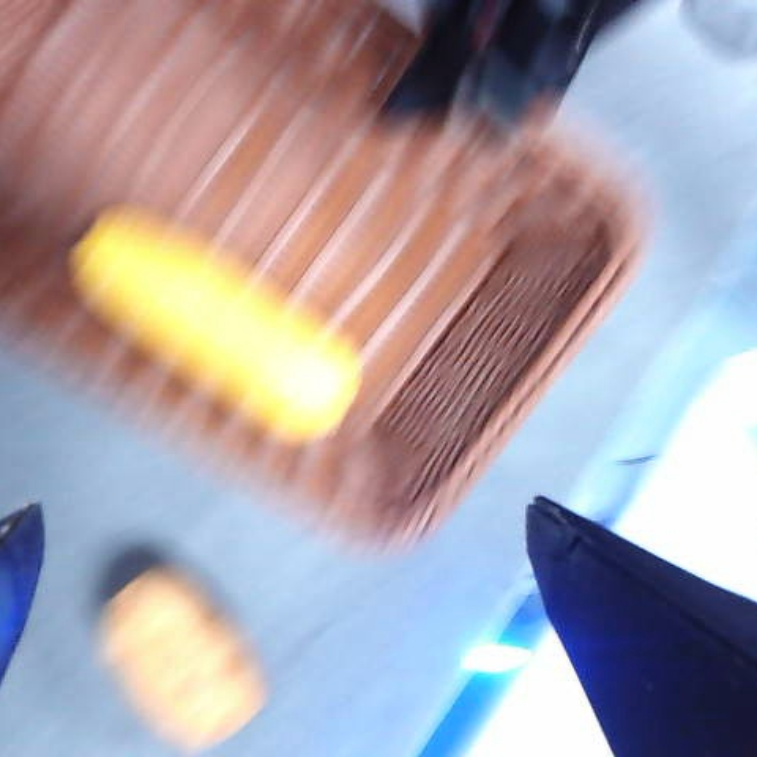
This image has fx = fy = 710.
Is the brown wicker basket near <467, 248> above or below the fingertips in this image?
above

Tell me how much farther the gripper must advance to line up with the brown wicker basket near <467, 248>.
12.5 in

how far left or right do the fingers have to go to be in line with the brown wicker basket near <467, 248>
4.3 in right

